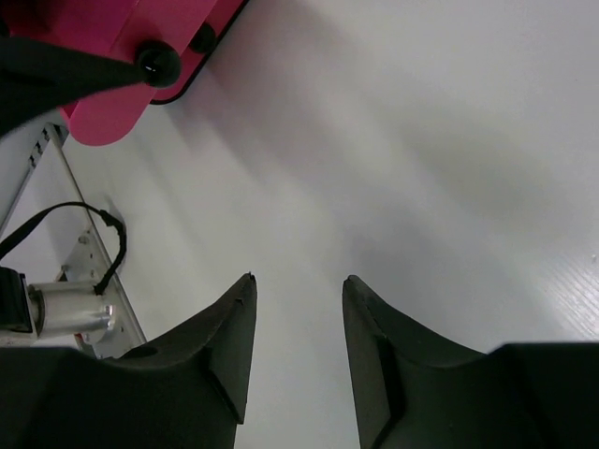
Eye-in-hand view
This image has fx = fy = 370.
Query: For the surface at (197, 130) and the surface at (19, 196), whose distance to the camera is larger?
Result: The surface at (19, 196) is more distant.
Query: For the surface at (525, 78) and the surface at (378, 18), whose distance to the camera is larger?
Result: The surface at (378, 18) is more distant.
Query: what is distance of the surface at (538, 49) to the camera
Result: Approximately 23.5 cm.
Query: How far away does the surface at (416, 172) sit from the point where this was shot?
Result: 27.4 cm.
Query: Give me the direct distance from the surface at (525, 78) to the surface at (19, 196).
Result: Approximately 80.1 cm.
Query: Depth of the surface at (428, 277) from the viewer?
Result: Approximately 26.4 cm.
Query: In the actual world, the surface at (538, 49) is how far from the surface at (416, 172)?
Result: That's roughly 10.8 cm.
